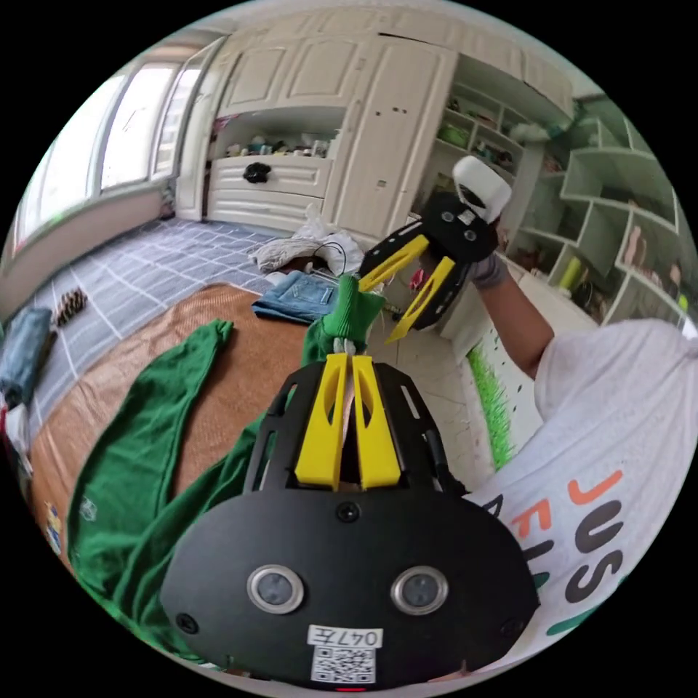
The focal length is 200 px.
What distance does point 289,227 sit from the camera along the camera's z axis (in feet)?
6.447

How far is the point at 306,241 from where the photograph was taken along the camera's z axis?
155.8 centimetres

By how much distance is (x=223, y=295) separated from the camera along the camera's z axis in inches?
41.93

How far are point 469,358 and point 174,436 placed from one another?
3010 mm

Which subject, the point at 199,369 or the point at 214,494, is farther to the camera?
the point at 199,369

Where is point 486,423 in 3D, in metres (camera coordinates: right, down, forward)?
(1.439, 0.725, 1.813)

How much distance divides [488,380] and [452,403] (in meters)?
0.501

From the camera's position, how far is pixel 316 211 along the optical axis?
177.5 centimetres

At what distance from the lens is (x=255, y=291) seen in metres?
1.183

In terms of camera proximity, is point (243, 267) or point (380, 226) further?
point (380, 226)

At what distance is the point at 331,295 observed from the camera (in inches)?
51.15

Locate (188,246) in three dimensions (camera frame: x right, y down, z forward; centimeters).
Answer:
(-164.5, -110.2, 151.6)

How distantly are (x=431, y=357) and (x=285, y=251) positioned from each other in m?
2.194

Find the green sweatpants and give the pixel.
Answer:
(138, 465)

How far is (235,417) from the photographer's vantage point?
591mm

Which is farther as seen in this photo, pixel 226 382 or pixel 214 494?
pixel 226 382

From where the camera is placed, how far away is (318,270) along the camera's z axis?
1.588 meters

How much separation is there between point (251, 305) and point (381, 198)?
1631mm
